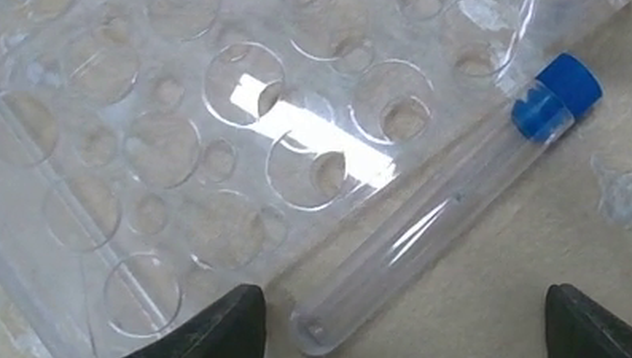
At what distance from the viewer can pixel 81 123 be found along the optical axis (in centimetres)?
16.8

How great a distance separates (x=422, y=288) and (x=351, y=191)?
2.7 centimetres

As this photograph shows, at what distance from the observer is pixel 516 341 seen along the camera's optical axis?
14.7 centimetres

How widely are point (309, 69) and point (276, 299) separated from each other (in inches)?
2.06

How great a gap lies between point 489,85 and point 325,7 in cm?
4.0

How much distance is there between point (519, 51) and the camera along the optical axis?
149 millimetres

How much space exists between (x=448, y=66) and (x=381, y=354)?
66mm

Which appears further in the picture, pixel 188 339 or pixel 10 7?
pixel 10 7

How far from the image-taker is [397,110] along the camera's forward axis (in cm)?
15.4

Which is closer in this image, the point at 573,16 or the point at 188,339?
the point at 188,339

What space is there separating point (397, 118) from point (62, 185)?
0.078 meters

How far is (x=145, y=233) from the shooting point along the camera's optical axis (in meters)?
0.164

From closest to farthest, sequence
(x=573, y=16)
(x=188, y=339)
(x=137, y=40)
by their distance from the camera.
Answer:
1. (x=188, y=339)
2. (x=573, y=16)
3. (x=137, y=40)

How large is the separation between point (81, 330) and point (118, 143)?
4.4 centimetres

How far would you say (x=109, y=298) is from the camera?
0.165 m

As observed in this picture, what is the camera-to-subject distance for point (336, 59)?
0.515 feet

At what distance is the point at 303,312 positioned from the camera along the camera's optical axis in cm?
15.6

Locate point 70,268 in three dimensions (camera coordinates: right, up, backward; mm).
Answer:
(-56, -21, -167)

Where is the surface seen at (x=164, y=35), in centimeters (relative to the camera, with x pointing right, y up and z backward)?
(-3.3, 3.2, -16.5)

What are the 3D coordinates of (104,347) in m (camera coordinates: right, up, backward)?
(-0.048, -0.039, -0.165)

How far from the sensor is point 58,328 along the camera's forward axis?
6.59 inches

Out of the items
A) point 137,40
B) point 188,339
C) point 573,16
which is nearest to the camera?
point 188,339
